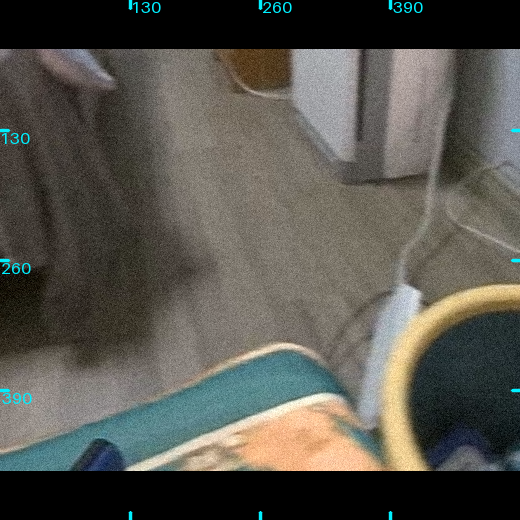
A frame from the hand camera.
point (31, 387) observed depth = 26.0 inches.
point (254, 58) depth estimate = 57.8 inches.
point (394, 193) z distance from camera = 39.6 inches.
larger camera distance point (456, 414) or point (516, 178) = Point (516, 178).
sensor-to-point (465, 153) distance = 39.8 inches.
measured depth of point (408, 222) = 36.1 inches.
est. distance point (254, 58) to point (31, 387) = 46.6 inches.
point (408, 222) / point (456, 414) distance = 21.5 inches.
